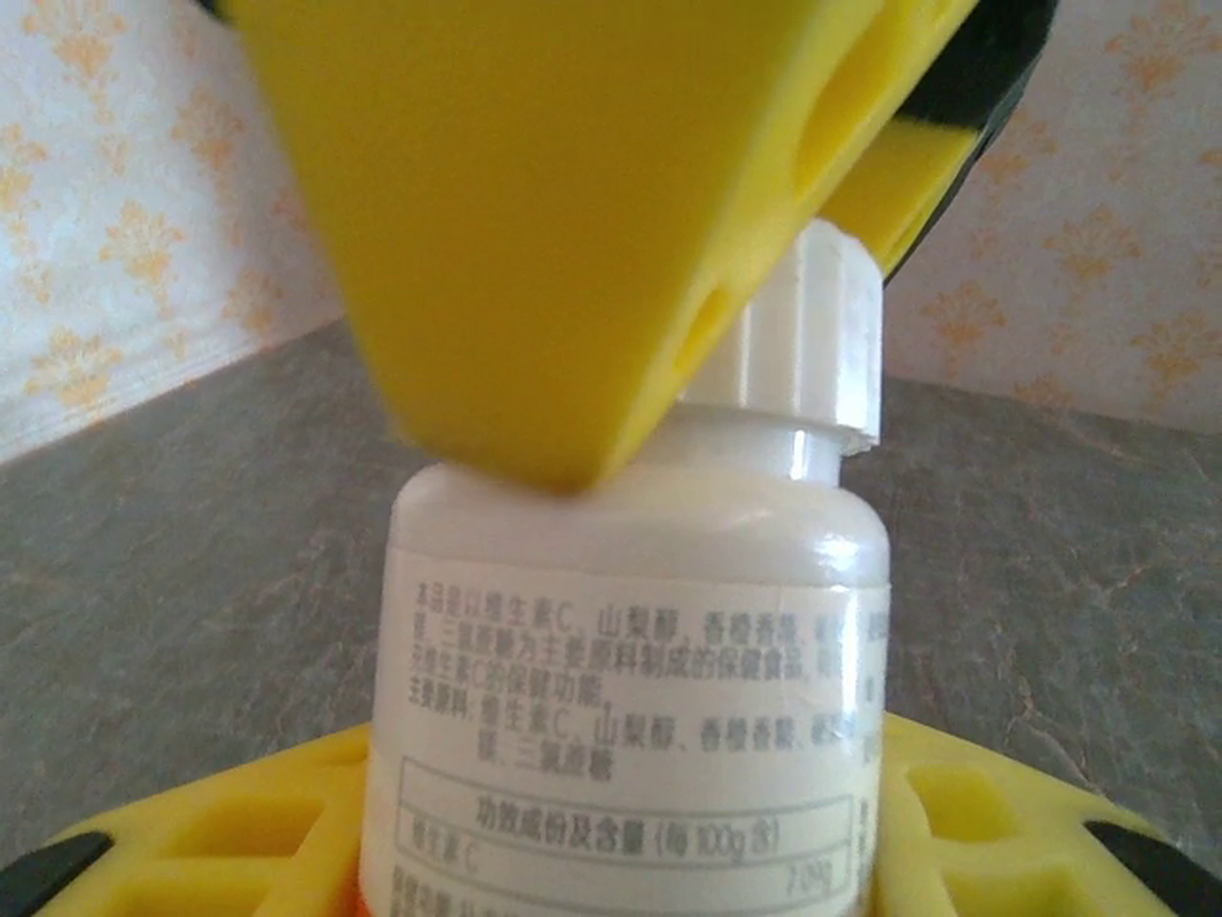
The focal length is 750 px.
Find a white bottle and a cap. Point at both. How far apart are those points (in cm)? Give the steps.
White bottle: at (631, 698), depth ≈ 5.0 cm
Cap: at (799, 358), depth ≈ 5.7 cm
Gap across the image ≈ 2.7 cm
Depth gap = 5.7 − 5.0 = 0.7 cm
Distance = √(gap across the image² + depth gap²) = √(2.7² + 0.7²) = 2.8 cm
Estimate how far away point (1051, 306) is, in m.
0.544
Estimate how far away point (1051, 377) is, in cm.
56.5
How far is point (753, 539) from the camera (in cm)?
5.2
